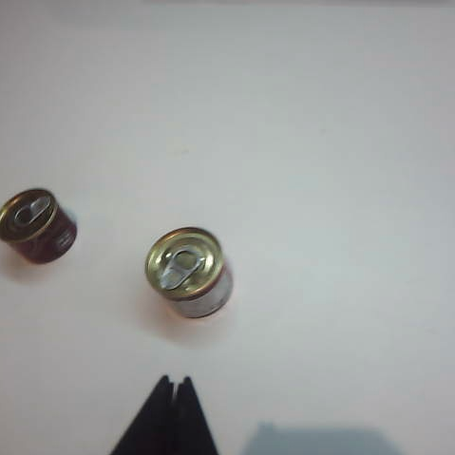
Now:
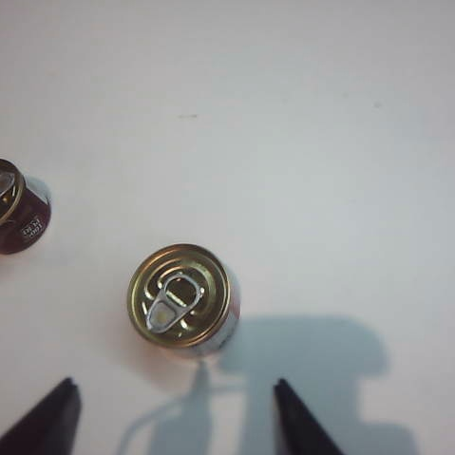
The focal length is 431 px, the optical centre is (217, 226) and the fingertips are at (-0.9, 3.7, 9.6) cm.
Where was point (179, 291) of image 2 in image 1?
[184, 260]
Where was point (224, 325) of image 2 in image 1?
[220, 282]
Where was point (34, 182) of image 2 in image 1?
[64, 208]
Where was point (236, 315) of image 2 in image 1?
[230, 279]
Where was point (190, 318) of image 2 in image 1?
[193, 277]
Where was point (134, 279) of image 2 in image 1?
[150, 254]
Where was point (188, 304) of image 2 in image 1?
[191, 267]
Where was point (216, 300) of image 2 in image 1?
[212, 263]
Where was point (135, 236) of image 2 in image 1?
[148, 238]
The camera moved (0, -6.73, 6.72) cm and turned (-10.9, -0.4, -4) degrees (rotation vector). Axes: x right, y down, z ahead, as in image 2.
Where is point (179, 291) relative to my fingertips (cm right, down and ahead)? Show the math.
In image 1: (184, 260)
Lens distortion: small
Without the rotation = (184, 260) rotated by (10.9, 0.4, 4) degrees = (187, 176)
Parallax in y = 176 − 291 = -115 px
Pixels from centre = 176 − 226 = -50 px
Depth = (focal length × move down − pixels from centre × move ahead) ÷ parallax = (431 × (-6.73) − (-50) × 6.72) ÷ (-115) = (-2900.63 − (-336)) ÷ (-115) = -2564.63 ÷ (-115) = 22.3 cm
Right of the camera = (x − centre x) × depth ÷ focal length = (179 − 217) × 22.3 ÷ 431 = -2.0 cm
Down from the camera = (y − centre y) × depth ÷ focal length = (291 − 226) × 22.3 ÷ 431 = 3.4 cm
Offset = (right, down, depth) − fingertips = (-2.0, 3.4, 22.3) − (-0.9, 3.7, 9.6) = (-1.1, -0.3, 12.7) cm
Would the fingertips close on that exact spot? no
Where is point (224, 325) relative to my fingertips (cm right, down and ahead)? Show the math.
In image 1: (220, 282)
Lens distortion: small
Without the rotation = (220, 282) rotated by (10.9, 0.4, 4) degrees = (222, 200)
Parallax in y = 200 − 325 = -125 px
Pixels from centre = 200 − 226 = -26 px
Depth = (focal length × move down − pixels from centre × move ahead) ÷ parallax = (431 × (-6.73) − (-26) × 6.72) ÷ (-125) = (-2900.63 − (-174.72)) ÷ (-125) = -2725.91 ÷ (-125) = 21.8 cm
Right of the camera = (x − centre x) × depth ÷ focal length = (224 − 217) × 21.8 ÷ 431 = 0.4 cm
Down from the camera = (y − centre y) × depth ÷ focal length = (325 − 226) × 21.8 ÷ 431 = 5.0 cm
Offset = (right, down, depth) − fingertips = (0.4, 5.0, 21.8) − (-0.9, 3.7, 9.6) = (1.3, 1.3, 12.2) cm
Would the fingertips close on that exact spot? no
